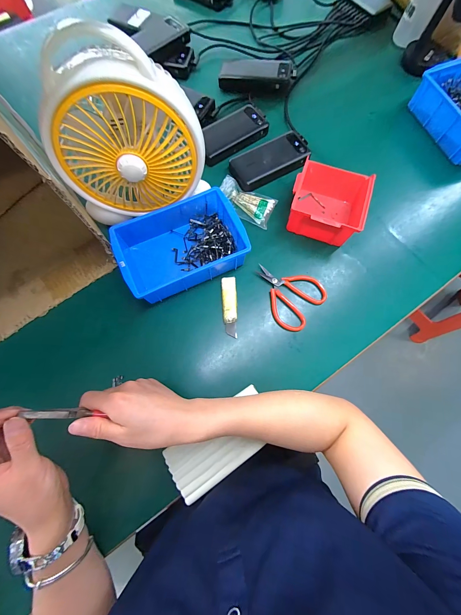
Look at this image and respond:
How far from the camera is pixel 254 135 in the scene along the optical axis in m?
0.513

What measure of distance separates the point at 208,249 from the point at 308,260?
19.0 centimetres

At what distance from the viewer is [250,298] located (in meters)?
0.428

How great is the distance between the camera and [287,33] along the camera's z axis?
0.617 metres

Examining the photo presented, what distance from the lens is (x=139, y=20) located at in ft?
1.913

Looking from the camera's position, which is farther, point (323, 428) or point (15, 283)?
point (15, 283)

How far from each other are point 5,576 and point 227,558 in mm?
355

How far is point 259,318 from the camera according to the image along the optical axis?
16.56 inches

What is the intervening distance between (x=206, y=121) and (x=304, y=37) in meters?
0.374

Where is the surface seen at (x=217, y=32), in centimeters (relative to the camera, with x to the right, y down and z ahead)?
(-3.1, -66.7, 59.3)

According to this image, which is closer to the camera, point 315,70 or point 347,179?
point 347,179

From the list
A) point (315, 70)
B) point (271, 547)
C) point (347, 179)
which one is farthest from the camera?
point (315, 70)

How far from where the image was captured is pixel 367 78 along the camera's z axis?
58.7 cm

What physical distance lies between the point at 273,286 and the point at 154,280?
210mm

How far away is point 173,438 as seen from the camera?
271 millimetres

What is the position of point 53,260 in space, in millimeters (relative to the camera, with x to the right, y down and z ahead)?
(-332, -87, 457)

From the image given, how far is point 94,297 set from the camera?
428 mm

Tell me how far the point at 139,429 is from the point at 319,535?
20.5cm

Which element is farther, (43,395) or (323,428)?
(43,395)

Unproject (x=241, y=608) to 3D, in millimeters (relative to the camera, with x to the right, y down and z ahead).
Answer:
(9, 237, 192)

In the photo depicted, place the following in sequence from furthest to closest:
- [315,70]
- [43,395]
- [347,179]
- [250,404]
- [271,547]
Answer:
[315,70] > [347,179] > [43,395] > [250,404] > [271,547]

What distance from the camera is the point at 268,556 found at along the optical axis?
0.226 meters

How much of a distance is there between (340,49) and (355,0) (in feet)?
0.488
